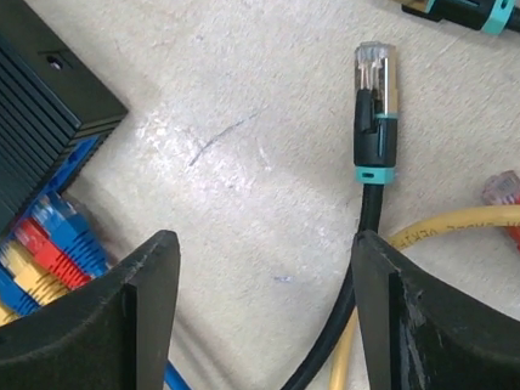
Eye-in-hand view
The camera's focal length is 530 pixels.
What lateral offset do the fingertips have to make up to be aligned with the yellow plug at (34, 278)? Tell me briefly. For the yellow plug at (34, 278): 0.093 m to the left.
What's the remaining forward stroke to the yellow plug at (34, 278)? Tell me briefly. Something like 0.036 m.
